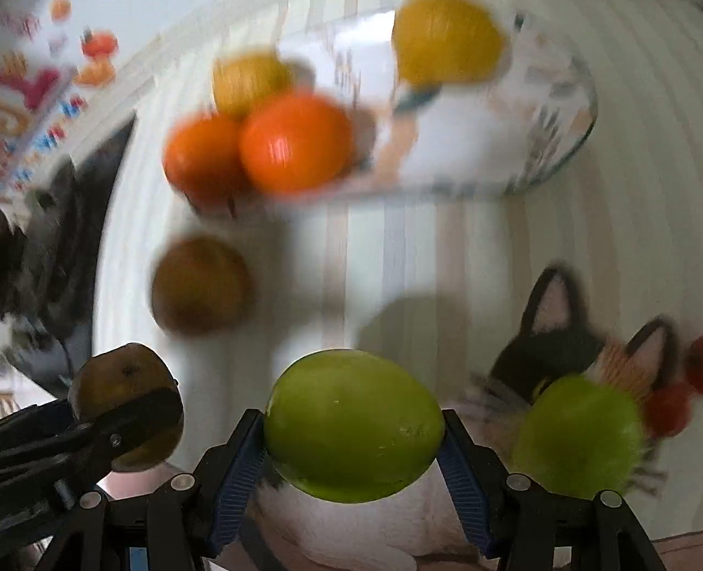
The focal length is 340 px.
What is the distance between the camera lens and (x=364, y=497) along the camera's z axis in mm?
92

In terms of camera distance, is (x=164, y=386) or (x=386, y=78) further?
(x=386, y=78)

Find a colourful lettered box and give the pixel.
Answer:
(19, 106)

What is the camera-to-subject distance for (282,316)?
19.9cm

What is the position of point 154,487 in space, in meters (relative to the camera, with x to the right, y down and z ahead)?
(-0.181, 0.177, 0.226)

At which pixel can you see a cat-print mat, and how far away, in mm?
(554, 312), 141 mm

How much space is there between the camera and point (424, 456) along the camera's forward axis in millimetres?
92

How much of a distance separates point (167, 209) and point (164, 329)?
0.146 meters

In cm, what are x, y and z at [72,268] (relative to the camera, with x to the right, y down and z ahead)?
(-37.4, -3.8, 33.9)

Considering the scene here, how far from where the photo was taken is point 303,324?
0.192m

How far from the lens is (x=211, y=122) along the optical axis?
0.606 feet

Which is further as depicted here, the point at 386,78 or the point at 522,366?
the point at 386,78

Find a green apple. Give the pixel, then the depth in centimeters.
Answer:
(351, 433), 8.8 centimeters

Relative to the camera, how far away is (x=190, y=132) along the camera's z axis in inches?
7.14

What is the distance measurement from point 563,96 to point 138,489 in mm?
455

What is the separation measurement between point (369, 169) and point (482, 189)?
6.8cm

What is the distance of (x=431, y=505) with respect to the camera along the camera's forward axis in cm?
14.5

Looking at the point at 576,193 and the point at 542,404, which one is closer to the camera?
the point at 542,404

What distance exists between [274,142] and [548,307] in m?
0.155

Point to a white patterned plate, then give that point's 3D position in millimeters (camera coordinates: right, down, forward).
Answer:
(542, 121), at (102, -93, 146)

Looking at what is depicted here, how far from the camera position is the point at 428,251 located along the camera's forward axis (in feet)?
0.563
